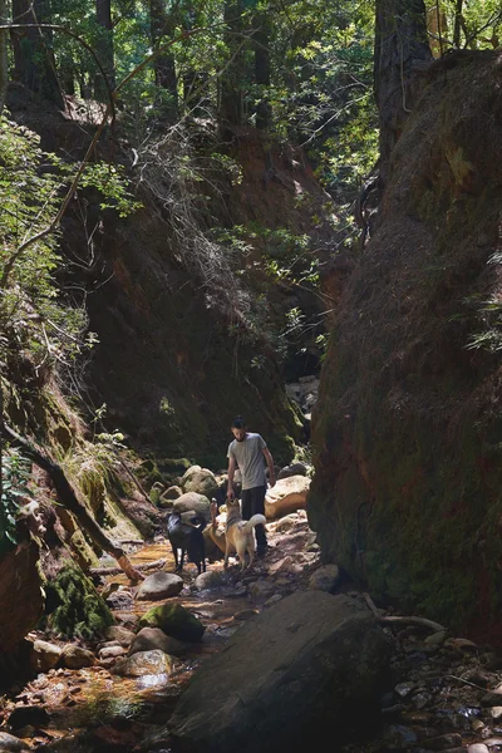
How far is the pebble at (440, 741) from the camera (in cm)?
456.2
